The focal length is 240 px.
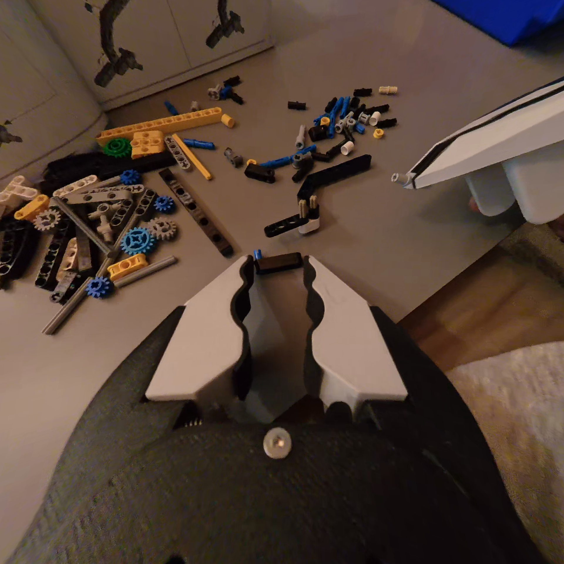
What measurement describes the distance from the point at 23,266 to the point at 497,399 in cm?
28.5

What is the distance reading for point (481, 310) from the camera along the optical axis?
15.6cm

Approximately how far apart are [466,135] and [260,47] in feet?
0.762

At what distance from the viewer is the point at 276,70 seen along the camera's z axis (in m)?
0.232

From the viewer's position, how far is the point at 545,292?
16.2 centimetres

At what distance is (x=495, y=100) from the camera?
21.9 centimetres

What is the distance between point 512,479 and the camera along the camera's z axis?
0.100 m

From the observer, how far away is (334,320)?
0.088 m

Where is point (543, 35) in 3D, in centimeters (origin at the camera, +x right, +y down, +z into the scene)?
(28.2, -26.6, 25.6)

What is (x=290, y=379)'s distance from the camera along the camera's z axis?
5.24 inches

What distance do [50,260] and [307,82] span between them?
0.846 ft

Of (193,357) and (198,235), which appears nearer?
(193,357)

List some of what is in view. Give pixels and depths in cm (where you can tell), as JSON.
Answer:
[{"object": "long yellow beam", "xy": [162, 123], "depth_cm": 19.5}, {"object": "bent black liftarm", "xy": [335, 173], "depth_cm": 17.6}, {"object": "green gear", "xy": [117, 148], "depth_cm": 18.3}, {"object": "blue pin", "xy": [257, 253]}, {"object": "grey table", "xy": [351, 244], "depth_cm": 16.5}]

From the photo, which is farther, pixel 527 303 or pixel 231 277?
pixel 527 303

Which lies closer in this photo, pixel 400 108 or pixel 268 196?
pixel 268 196

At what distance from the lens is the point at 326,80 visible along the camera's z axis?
0.227 meters

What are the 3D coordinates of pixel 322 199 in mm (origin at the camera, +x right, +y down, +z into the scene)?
(30, -62, 178)

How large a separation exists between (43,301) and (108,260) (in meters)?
0.045
